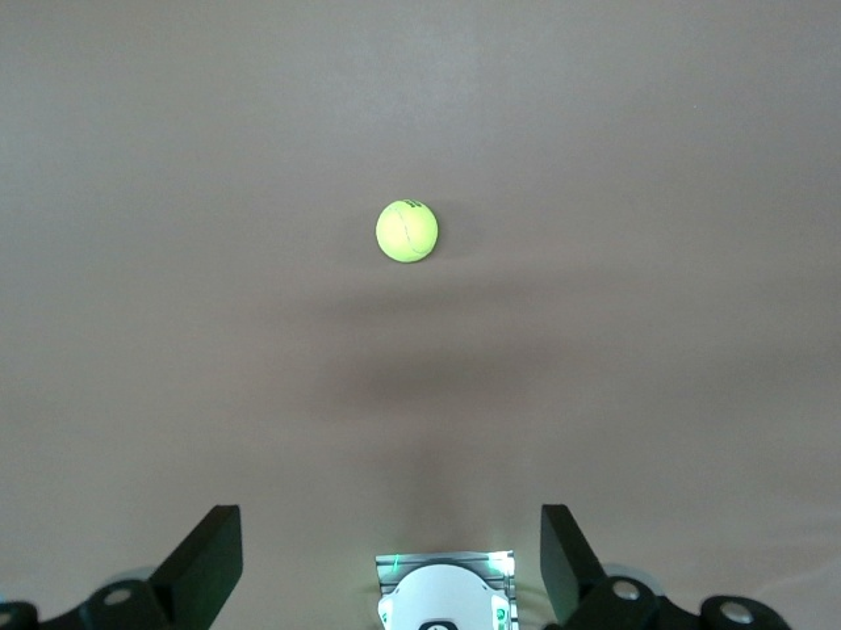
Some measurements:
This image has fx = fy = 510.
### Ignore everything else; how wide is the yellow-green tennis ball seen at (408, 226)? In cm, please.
About 6.3 cm

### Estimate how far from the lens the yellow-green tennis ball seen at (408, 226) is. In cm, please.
About 52.0 cm

